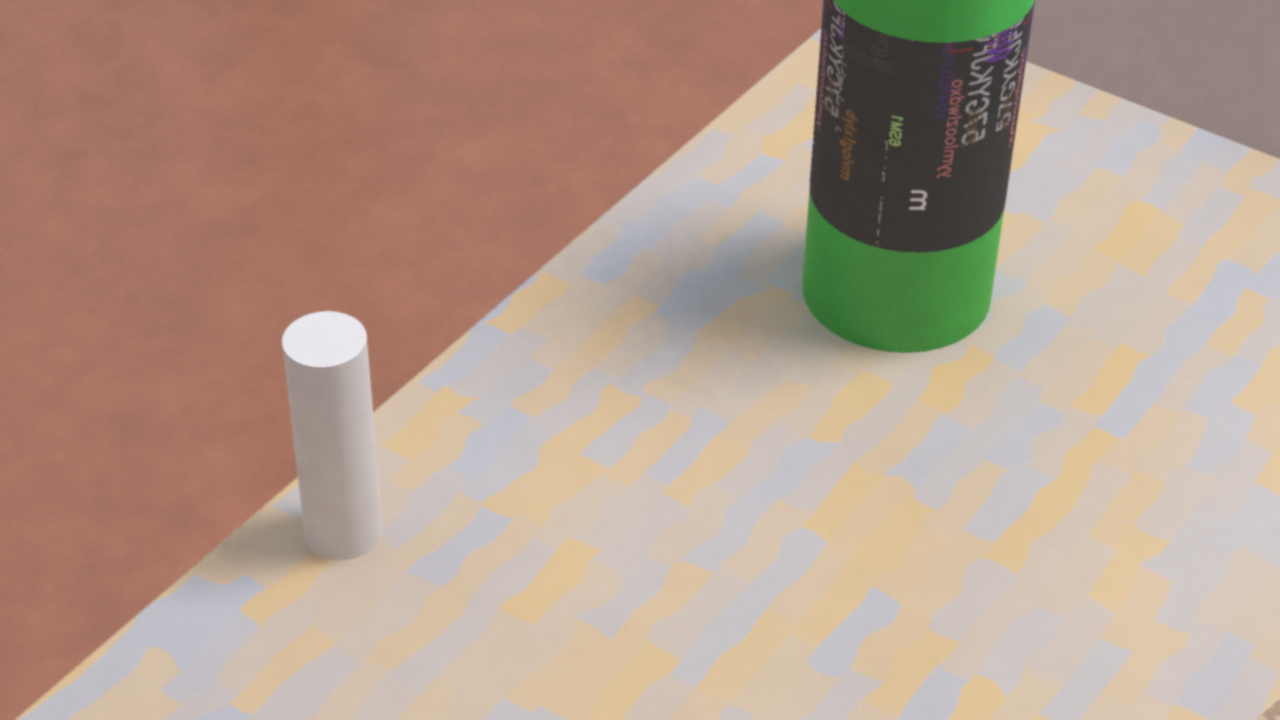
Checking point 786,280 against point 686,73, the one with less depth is point 786,280.
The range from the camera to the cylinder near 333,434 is sixty-four centimetres.
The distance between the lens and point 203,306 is two hundred nine centimetres.
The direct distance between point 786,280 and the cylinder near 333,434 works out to nineteen centimetres.
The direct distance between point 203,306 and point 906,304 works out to one hundred forty-four centimetres.
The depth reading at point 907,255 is seventy-two centimetres.
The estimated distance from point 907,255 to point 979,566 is ten centimetres.
